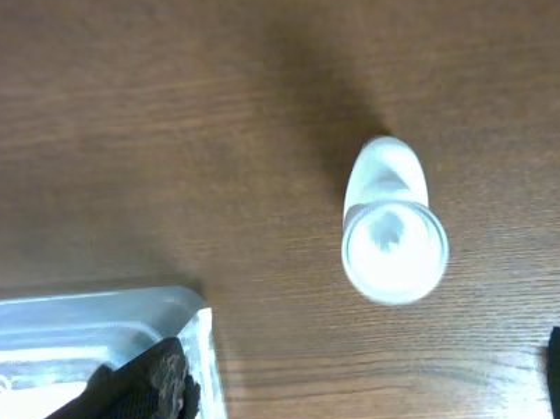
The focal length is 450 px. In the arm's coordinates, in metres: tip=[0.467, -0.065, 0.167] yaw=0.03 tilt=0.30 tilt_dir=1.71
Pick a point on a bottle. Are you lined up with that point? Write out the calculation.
Bottle: at (394, 247)
Going straight down, the gripper lands at: (359, 218)
Error right in the picture ≈ 0.011 m
Error up in the picture ≈ 0.016 m (measured in the arm's xy plane; from this camera angle, the point appears below the landing spot)
Picture right, in the arm's axes = (cos(yaw), sin(yaw)) = (cos(0.03), sin(0.03)) = (1.000, 0.030)
Picture up, in the arm's axes = (-sin(yaw), cos(yaw)) = (-0.030, 1.000)
Move = error right × picture right + error up × picture up = 0.011 × (1.000, 0.030) + 0.016 × (-0.030, 1.000) = (0.011, 0.016) m
Target = tip + move = (0.467, -0.065) + (0.011, 0.016) = (0.478, -0.049) m
Length of the move = √(0.011² + 0.016²) = 0.019 m
Lined up (within 0.02 m)? 0.019 < 0.02, so yes
